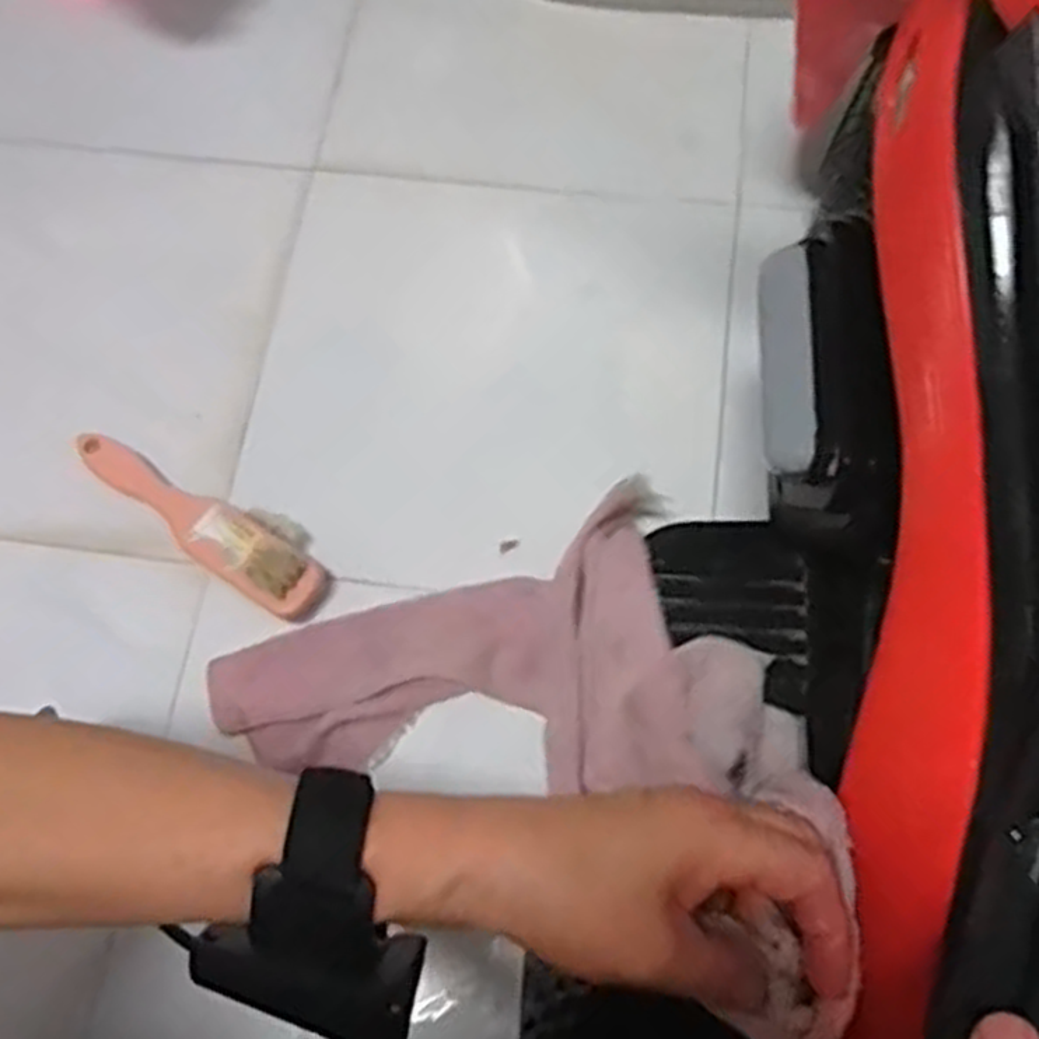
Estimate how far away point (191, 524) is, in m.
0.599
